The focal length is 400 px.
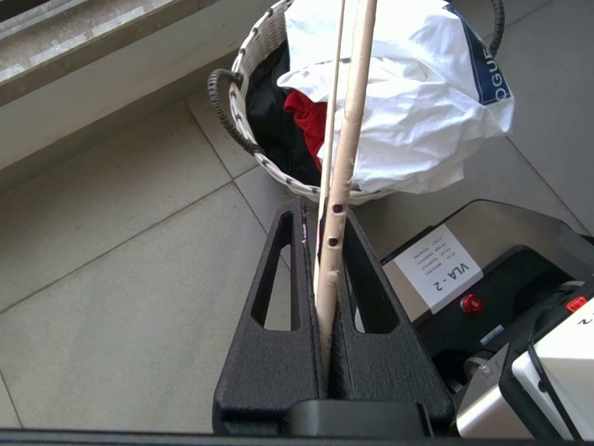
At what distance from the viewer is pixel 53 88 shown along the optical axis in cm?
69.6

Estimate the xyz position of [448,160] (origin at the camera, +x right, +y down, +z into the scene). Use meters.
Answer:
(0.190, -0.079, 0.520)

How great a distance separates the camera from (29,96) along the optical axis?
0.680 meters

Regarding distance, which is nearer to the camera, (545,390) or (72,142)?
(545,390)

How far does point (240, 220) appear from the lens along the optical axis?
87.3 cm

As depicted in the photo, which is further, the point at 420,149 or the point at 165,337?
the point at 165,337

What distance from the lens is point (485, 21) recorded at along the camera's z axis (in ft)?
3.454

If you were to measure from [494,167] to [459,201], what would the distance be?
4.87 inches

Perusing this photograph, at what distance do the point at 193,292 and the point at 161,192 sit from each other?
0.765 feet

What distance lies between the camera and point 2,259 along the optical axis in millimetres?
813

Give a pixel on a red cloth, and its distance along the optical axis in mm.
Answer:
(307, 120), 579 mm

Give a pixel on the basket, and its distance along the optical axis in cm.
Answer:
[236,105], 58.1 cm

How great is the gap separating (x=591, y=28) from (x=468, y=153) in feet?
2.733

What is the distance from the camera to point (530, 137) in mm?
969

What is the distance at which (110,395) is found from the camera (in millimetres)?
761

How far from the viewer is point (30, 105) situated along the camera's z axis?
70.2cm

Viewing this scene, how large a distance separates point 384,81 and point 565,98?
73.3 centimetres

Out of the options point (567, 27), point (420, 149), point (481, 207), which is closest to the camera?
point (420, 149)

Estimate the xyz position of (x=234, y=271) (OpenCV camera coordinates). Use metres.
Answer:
(-0.132, 0.100, 0.842)
